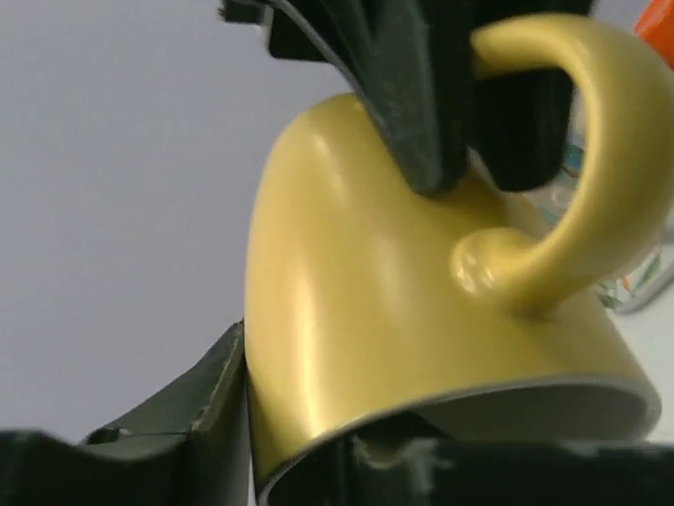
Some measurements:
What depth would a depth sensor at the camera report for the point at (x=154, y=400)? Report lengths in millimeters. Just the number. 88
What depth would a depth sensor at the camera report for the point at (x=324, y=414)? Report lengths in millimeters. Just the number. 82
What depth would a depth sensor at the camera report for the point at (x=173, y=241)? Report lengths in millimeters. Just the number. 668
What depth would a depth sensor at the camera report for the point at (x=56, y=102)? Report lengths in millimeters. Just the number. 652
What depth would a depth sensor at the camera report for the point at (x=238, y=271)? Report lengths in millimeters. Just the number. 679
